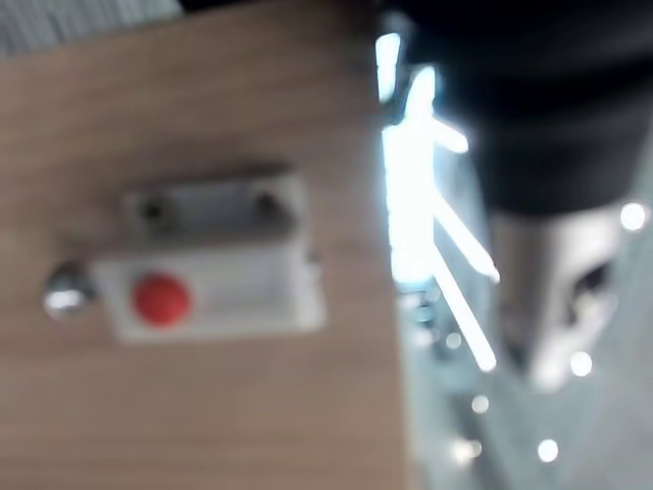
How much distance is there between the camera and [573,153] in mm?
102

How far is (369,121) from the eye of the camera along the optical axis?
0.123 metres

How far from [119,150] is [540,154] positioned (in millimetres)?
156

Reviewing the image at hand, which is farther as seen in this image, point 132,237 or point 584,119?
point 132,237

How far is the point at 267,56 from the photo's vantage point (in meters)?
0.117

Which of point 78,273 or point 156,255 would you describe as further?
point 78,273

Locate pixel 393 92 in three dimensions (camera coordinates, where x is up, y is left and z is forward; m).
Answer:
(0.058, -0.020, 0.108)

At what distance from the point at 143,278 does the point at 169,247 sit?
1.6cm

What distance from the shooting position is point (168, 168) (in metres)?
0.131

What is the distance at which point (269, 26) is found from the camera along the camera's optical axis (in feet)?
0.373

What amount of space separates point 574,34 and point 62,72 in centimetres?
16.8

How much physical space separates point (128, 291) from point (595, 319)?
0.196 metres

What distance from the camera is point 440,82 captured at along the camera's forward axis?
0.347 feet

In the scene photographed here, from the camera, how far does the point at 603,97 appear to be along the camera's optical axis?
0.294 ft

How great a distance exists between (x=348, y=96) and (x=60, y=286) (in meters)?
0.141

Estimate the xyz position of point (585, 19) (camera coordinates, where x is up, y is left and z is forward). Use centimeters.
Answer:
(6.2, -6.4, 7.9)

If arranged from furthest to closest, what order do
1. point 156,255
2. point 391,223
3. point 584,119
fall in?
point 391,223 → point 156,255 → point 584,119

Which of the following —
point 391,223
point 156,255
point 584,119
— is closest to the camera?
point 584,119

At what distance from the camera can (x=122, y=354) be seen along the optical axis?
16.7cm

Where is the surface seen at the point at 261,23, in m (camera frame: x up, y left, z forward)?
(0.085, 0.025, 0.114)

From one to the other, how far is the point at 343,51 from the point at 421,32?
3.2 cm

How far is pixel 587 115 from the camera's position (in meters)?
0.093

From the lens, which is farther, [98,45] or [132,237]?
[132,237]
